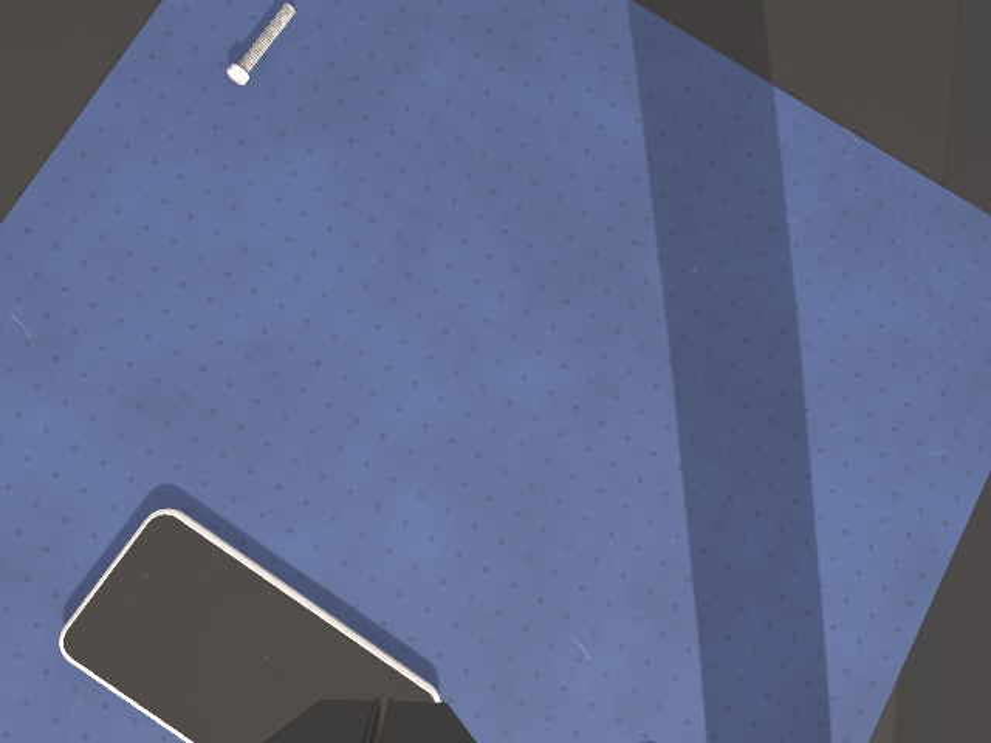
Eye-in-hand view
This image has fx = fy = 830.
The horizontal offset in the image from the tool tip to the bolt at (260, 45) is 9 cm to the left.
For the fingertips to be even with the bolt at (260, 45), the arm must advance 31 cm.
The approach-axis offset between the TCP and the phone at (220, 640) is 24 cm.
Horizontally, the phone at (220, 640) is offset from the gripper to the left.
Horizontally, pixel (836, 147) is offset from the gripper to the right.
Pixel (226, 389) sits 29 cm from the gripper's fingertips.
